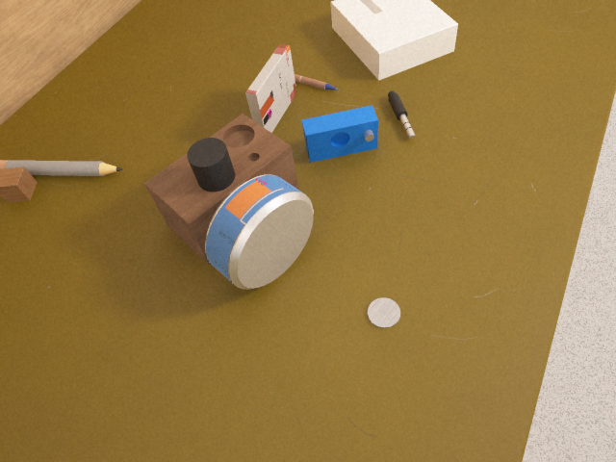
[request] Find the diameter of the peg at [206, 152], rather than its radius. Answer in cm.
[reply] 3 cm.
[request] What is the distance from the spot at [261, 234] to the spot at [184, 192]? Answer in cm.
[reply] 8 cm.
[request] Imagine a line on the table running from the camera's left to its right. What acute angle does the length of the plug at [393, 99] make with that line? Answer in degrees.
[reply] 78°.
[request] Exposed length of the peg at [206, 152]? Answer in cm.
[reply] 3 cm.
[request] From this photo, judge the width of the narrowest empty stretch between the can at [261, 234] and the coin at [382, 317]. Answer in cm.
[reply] 7 cm.
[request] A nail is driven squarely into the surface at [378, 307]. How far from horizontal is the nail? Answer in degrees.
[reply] 90°.
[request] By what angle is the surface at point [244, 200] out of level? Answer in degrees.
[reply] 5°.
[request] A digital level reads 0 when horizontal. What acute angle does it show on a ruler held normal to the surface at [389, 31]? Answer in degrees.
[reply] 90°.
